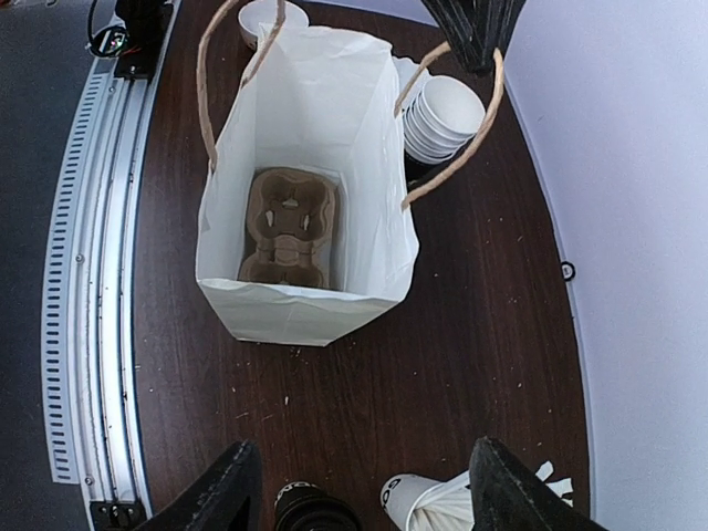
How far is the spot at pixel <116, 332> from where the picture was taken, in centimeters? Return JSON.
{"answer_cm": 37.9}
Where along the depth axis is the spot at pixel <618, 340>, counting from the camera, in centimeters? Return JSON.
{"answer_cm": 54.5}
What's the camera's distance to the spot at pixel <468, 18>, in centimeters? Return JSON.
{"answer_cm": 15.9}
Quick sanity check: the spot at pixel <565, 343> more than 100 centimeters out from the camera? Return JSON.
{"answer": false}
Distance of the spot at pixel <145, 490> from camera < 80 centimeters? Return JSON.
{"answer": true}
